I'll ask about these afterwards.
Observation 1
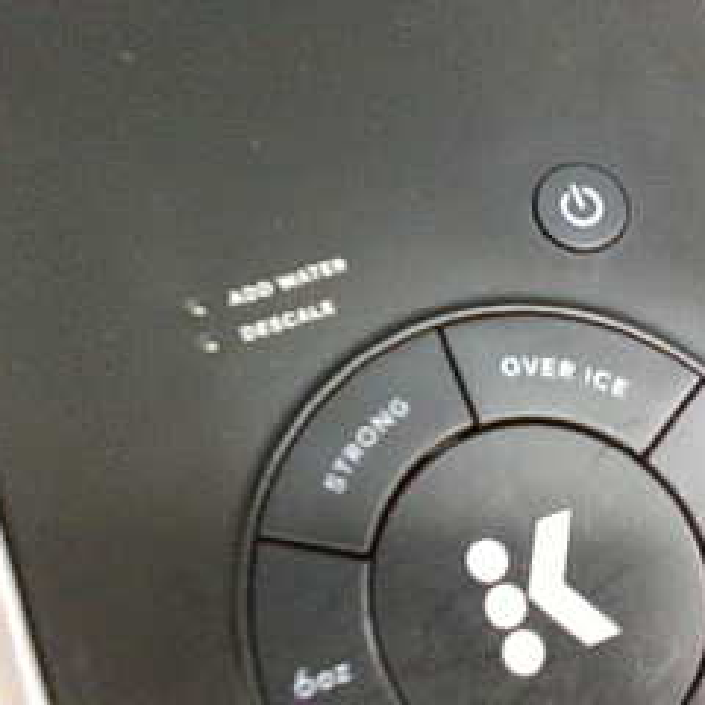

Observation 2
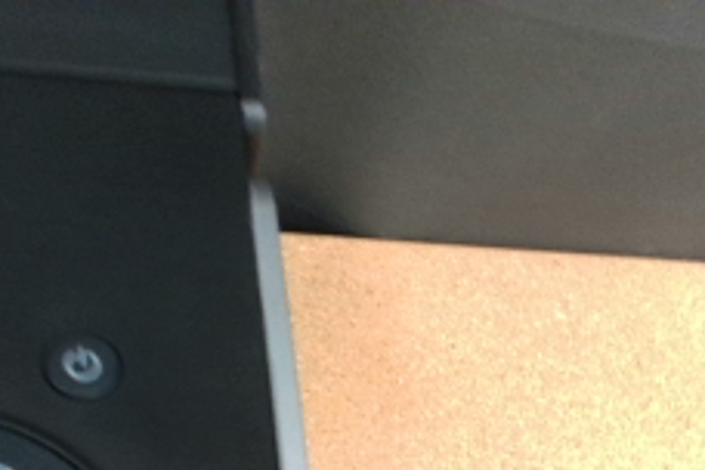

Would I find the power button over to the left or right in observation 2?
left
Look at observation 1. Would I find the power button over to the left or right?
right
